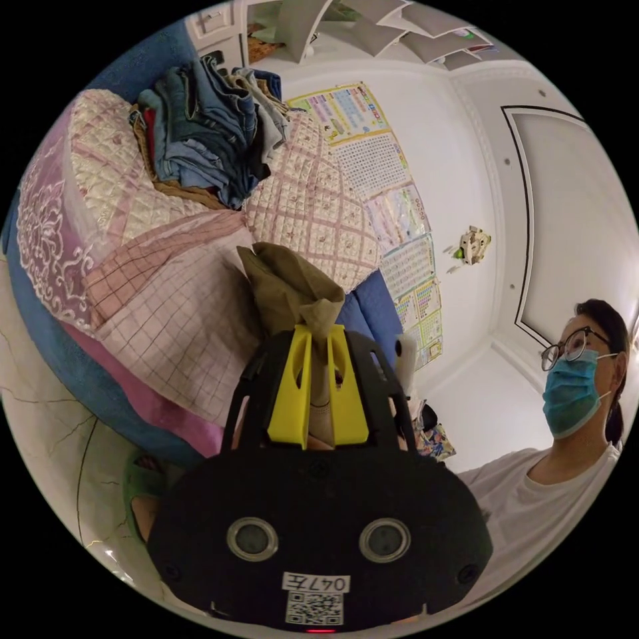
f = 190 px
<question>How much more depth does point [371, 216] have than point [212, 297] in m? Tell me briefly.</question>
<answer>Looks like 1.58 meters.</answer>
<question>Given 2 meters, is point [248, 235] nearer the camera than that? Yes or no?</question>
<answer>yes</answer>
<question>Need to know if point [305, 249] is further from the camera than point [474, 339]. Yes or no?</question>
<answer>no</answer>
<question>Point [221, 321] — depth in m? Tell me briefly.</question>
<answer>Depth: 0.42 meters.</answer>
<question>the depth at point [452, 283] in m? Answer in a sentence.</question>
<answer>The camera is 2.93 meters from point [452, 283].</answer>
